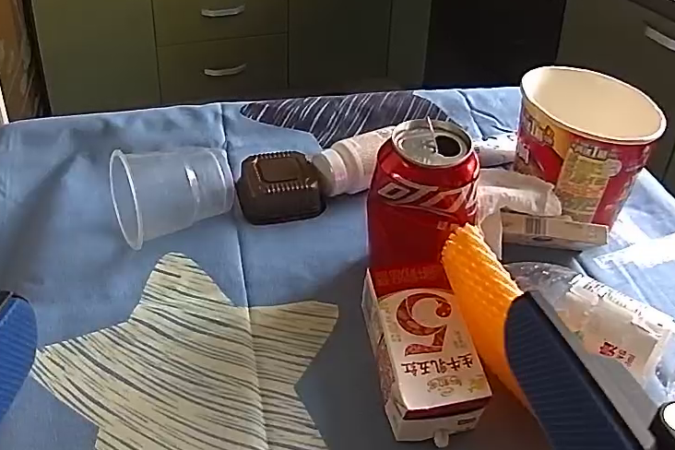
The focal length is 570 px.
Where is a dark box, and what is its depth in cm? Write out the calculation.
Location: (282, 186)
Edges: (276, 152), (286, 222)
Span in pixels = sqrt((286 - 276)^2 + (222 - 152)^2) = 71 px
Real span ≈ 6.2 cm
Distance = focal length * real span / span in pixels = 570 * 6.2 / 71 = 49.8 cm
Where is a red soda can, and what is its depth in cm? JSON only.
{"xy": [420, 197], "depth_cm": 33.8}
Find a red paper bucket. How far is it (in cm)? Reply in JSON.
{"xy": [586, 141], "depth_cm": 36.9}
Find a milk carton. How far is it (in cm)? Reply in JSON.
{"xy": [420, 353], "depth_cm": 30.0}
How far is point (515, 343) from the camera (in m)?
0.10
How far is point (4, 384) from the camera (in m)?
0.09
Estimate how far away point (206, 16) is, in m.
1.88
